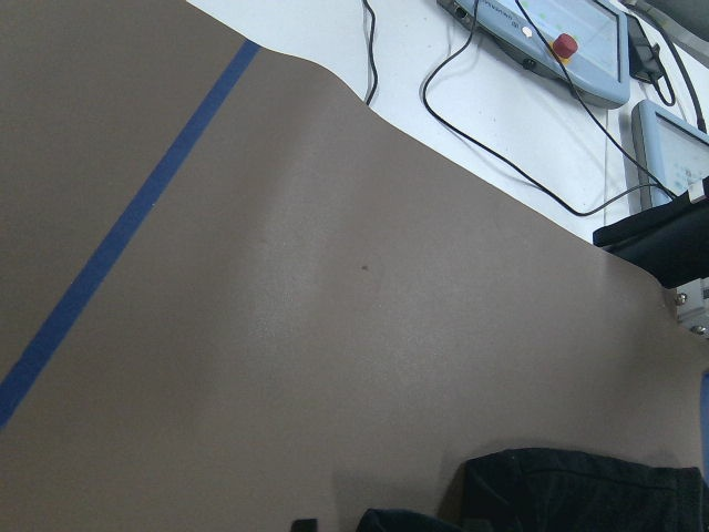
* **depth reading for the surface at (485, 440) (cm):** 29
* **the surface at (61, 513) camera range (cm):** 19
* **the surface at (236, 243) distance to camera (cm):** 27
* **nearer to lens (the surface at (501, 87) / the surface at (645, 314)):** surface at (645, 314)
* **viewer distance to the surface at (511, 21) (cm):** 64
